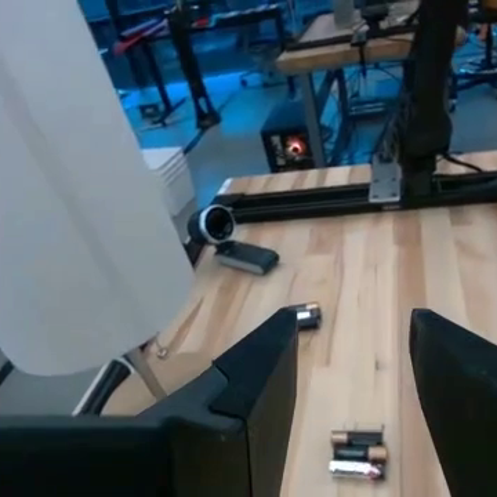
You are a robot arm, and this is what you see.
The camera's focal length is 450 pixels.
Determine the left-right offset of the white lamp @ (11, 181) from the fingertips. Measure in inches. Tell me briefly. Something like 7.0 inches to the left.
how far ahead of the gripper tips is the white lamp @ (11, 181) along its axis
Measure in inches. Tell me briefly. Still 5.7 inches.
